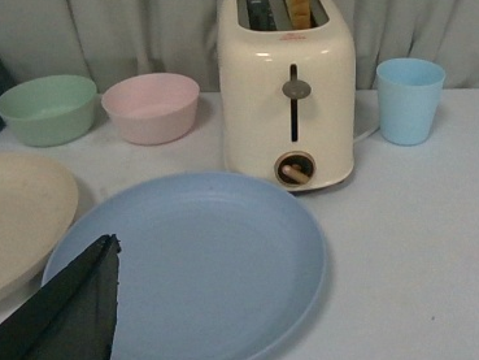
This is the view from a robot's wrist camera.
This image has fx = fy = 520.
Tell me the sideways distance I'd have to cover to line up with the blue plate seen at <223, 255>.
left by 4.7 centimetres
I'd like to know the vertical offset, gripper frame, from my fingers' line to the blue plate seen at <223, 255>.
down by 26.1 centimetres
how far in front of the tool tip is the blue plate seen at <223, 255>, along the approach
about 26.1 centimetres
